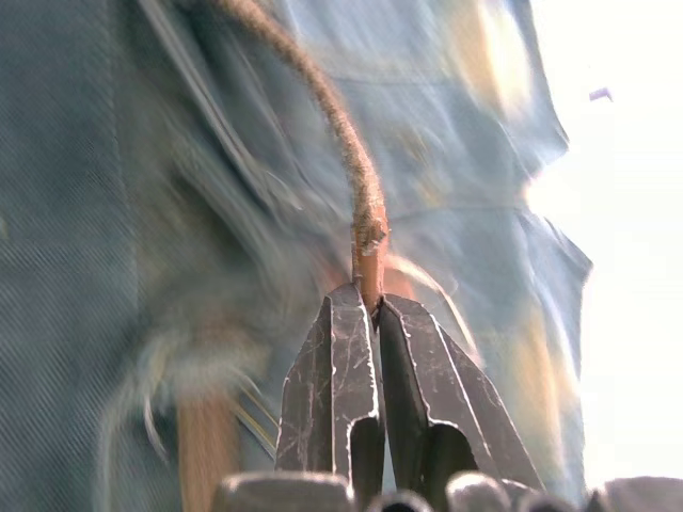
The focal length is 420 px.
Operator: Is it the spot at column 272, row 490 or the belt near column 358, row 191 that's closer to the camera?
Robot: Looks like the spot at column 272, row 490.
